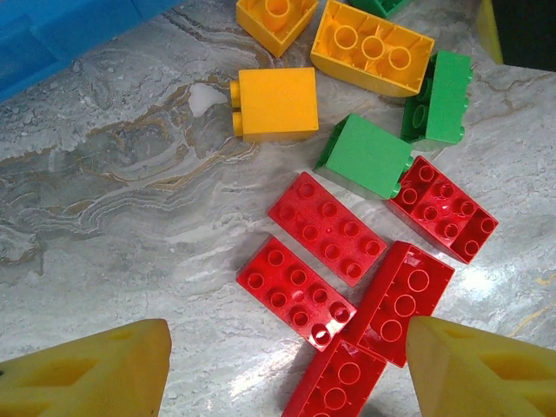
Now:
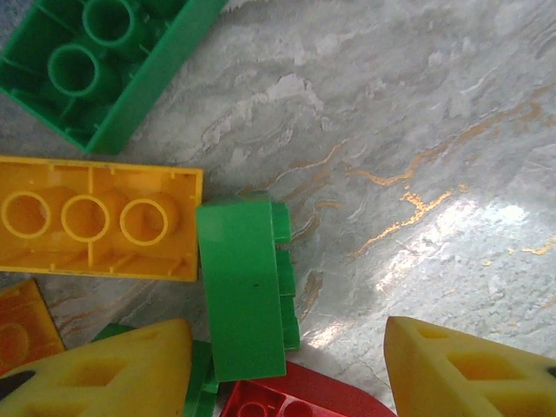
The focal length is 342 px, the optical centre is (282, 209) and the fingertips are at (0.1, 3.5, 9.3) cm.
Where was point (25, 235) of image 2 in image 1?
[342, 47]
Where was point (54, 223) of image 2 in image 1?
[359, 44]
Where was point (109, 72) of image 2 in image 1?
out of view
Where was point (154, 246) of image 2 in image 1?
[401, 71]
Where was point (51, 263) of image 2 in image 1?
[353, 63]
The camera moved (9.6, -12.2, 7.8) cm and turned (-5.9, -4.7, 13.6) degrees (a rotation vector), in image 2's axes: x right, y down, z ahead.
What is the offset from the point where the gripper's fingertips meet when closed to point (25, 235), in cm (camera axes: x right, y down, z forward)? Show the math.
Match in image 1: (342, 47)
Lens distortion: small
With the camera's turn undone = (342, 47) rotated by (5.9, 4.7, -13.6) degrees = (328, -15)
Disparity in x = 328 - 25 = 303 px
Pixels from centre = 328 - 282 = 46 px
Depth = (focal length * move right - pixels from centre * move ahead) / disparity = (342 * 9.6 - 46 * 7.8) / 303 = (3283.2 - 358.8) / 303 = 2924.4 / 303 = 9.7 cm
Right of the camera = (x - centre x) * depth / focal length = (25 - 282) * 9.7 / 342 = -7.3 cm
Down from the camera = (y - centre y) * depth / focal length = (235 - 209) * 9.7 / 342 = 0.7 cm
Offset = (right, down, depth) - fingertips = (-7.3, 0.7, 9.7) - (0.1, 3.5, 9.3) = (-7.4, -2.8, 0.4) cm
Would closing now pinch that exact spot? no
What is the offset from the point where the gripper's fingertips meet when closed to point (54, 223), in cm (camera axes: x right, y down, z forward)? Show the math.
Match in image 1: (359, 44)
Lens distortion: small
With the camera's turn undone = (359, 44) rotated by (5.9, 4.7, -13.6) degrees = (345, -24)
Disparity in x = 345 - 54 = 291 px
Pixels from centre = 345 - 282 = 63 px
Depth = (focal length * move right - pixels from centre * move ahead) / disparity = (342 * 9.6 - 63 * 7.8) / 291 = (3283.2 - 491.4) / 291 = 2791.8 / 291 = 9.6 cm
Right of the camera = (x - centre x) * depth / focal length = (54 - 282) * 9.6 / 342 = -6.4 cm
Down from the camera = (y - centre y) * depth / focal length = (223 - 209) * 9.6 / 342 = 0.4 cm
Offset = (right, down, depth) - fingertips = (-6.4, 0.4, 9.6) - (0.1, 3.5, 9.3) = (-6.5, -3.1, 0.3) cm
Would closing now pinch that exact spot? no
